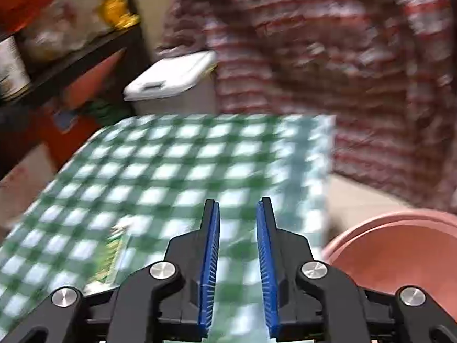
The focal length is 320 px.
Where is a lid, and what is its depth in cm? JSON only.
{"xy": [168, 77], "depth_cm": 78.4}
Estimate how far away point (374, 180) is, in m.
0.774
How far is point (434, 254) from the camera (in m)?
0.360
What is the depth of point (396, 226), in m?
0.372
